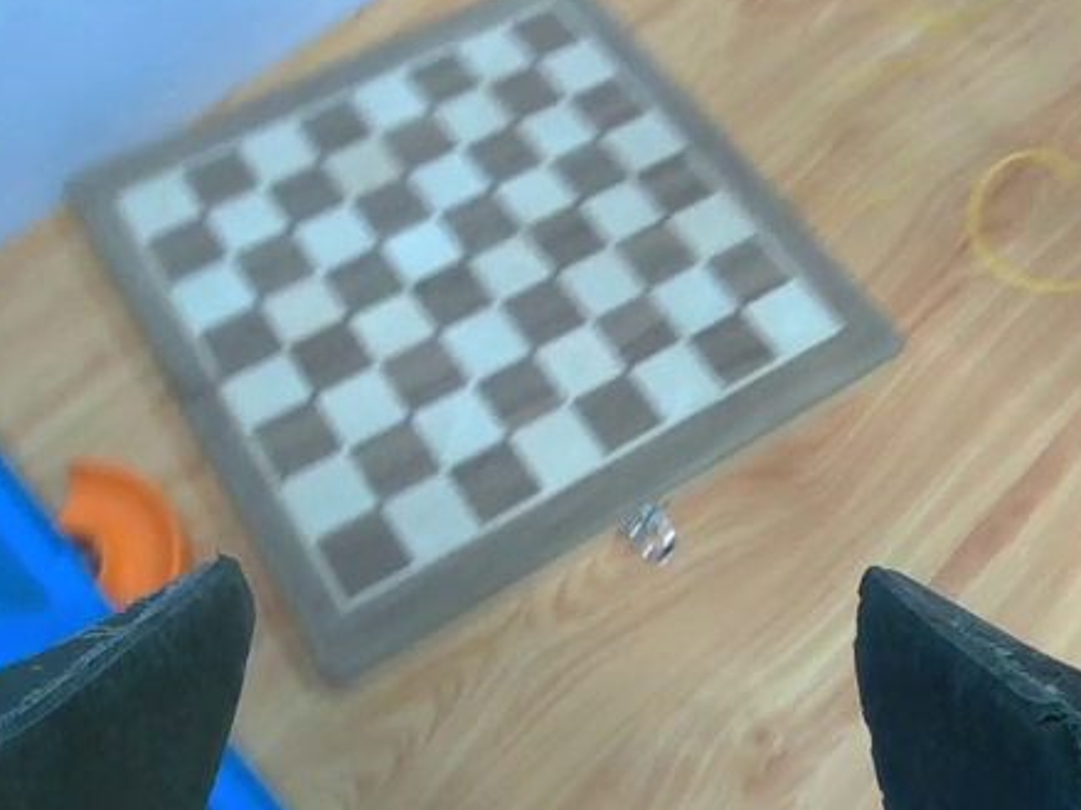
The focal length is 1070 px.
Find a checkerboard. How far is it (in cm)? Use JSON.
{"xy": [488, 301], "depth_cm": 48.2}
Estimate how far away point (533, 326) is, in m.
0.477
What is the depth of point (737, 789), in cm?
41.6
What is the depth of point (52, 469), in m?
0.472
